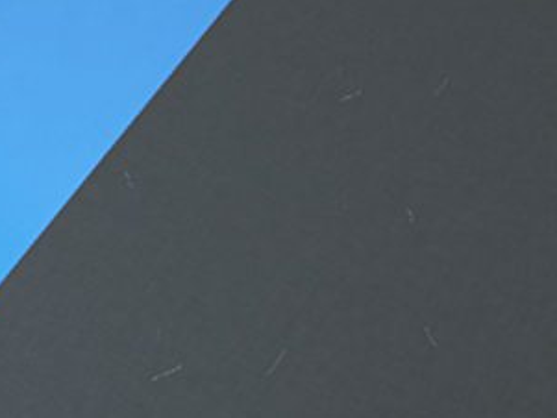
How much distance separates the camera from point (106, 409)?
355 millimetres

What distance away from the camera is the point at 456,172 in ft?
1.30

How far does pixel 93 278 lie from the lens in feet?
1.29

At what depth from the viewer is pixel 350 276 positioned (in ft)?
1.22

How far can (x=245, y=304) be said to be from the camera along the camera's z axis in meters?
0.37

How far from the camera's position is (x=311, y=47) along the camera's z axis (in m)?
0.46
